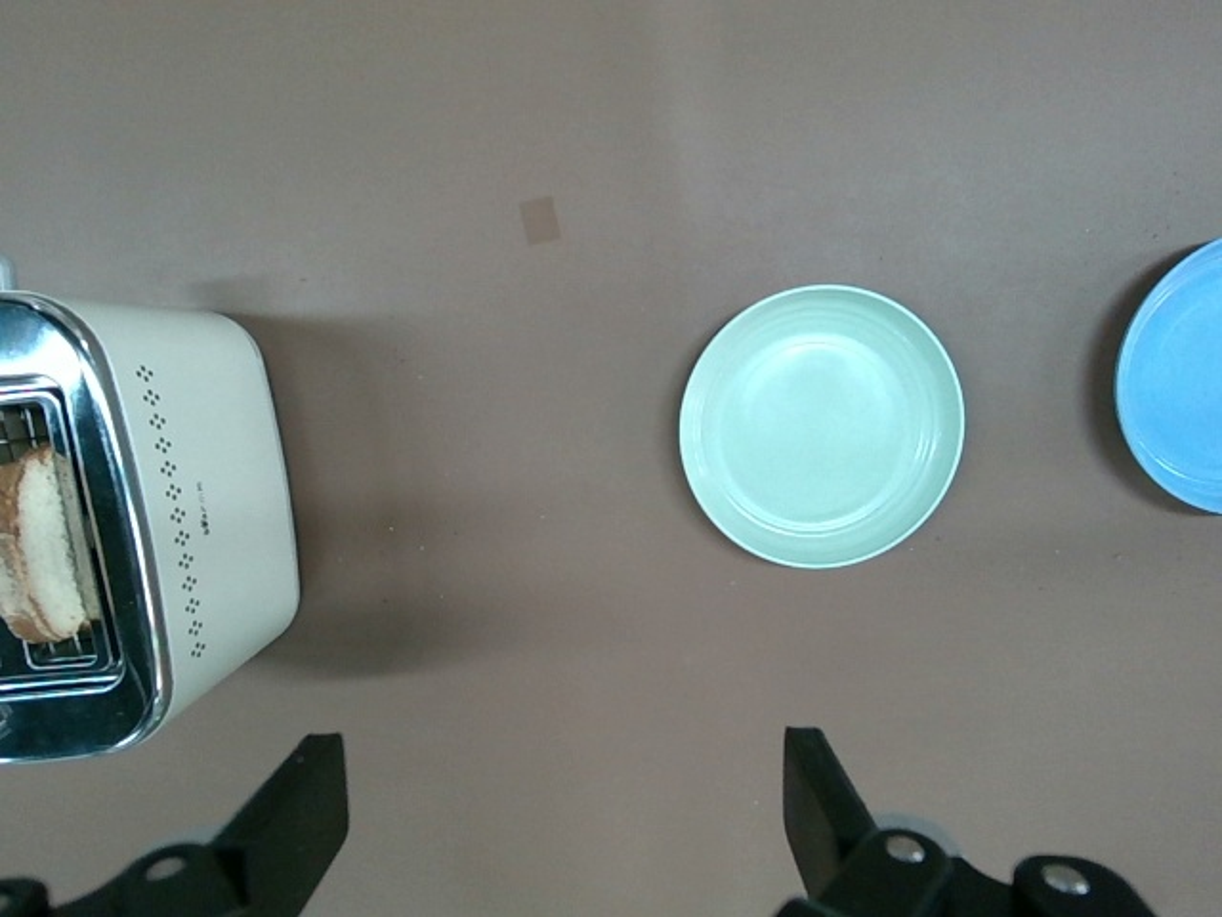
Ignore everything else; how wide is the mint-green plate in inches? ~7.9 inches
Depth estimate for the toaster, please. Report lengths in inches. ~15.7 inches
